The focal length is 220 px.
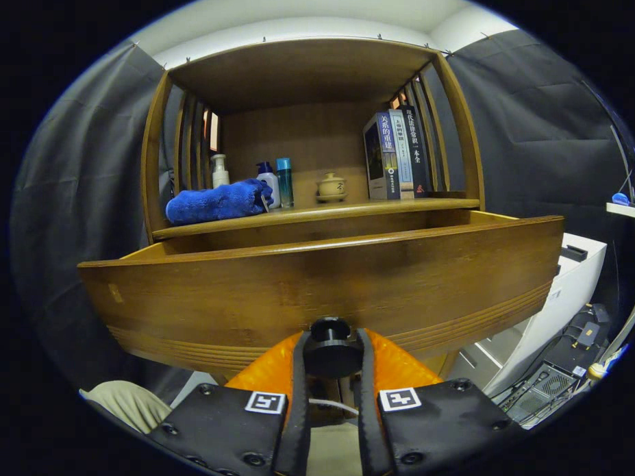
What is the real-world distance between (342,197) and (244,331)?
21.59 inches

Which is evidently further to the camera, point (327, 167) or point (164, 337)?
point (327, 167)

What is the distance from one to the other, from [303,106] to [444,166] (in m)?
0.534

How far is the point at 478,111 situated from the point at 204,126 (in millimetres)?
1447

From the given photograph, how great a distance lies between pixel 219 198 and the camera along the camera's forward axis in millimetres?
358

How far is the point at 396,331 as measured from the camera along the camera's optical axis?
0.488 ft

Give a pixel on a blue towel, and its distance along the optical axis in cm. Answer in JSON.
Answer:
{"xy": [218, 202], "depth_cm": 36.0}

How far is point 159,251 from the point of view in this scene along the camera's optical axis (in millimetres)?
299

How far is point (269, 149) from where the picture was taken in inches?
26.84

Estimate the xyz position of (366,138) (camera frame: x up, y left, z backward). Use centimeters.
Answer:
(35.5, -14.8, -60.9)

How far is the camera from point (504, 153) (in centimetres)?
86.0

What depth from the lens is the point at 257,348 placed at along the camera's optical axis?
147mm

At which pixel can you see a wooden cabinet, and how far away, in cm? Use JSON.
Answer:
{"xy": [314, 125], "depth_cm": 66.3}

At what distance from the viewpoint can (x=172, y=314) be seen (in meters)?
0.140

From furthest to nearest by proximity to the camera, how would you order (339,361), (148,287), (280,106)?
(280,106)
(148,287)
(339,361)

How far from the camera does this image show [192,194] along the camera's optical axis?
0.360 metres

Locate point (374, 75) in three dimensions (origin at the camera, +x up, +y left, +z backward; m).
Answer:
(0.501, -0.140, -0.415)

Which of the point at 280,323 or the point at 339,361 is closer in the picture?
the point at 339,361

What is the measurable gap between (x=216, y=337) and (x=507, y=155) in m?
1.574
